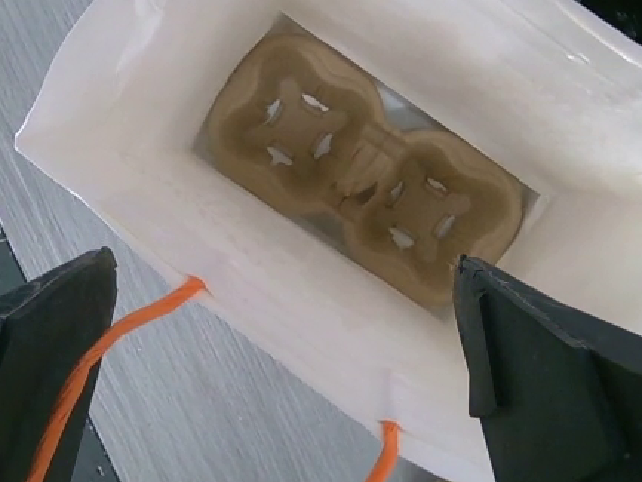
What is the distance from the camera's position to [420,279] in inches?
15.90

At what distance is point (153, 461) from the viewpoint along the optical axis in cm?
45.8

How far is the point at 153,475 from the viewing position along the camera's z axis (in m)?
0.460

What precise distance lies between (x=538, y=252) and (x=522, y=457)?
0.258 meters

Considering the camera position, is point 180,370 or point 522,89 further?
point 180,370

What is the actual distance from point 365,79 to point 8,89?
265mm

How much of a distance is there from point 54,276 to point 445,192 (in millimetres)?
346

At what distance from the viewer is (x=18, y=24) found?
0.406 meters

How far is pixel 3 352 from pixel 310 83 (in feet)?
1.103

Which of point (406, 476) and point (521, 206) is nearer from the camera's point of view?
point (521, 206)

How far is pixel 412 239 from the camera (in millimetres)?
433

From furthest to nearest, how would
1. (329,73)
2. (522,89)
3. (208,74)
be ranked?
(329,73)
(208,74)
(522,89)

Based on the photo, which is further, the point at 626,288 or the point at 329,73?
the point at 329,73

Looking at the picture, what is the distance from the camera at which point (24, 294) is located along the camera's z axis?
0.105m

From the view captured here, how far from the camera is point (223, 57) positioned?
0.320 metres

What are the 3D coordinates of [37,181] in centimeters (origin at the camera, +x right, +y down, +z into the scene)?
(-21.4, -4.5, 42.5)

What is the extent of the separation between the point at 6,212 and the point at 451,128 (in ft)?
1.084

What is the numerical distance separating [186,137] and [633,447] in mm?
327

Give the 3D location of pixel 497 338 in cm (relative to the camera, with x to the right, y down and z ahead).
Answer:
(3.5, 1.9, 12.0)

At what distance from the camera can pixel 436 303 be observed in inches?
15.81

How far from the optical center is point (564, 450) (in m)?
0.093

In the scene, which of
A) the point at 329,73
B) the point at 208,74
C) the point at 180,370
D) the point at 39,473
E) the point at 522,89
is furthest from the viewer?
the point at 180,370

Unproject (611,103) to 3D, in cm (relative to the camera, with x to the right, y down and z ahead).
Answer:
(10.3, -4.9, 20.7)
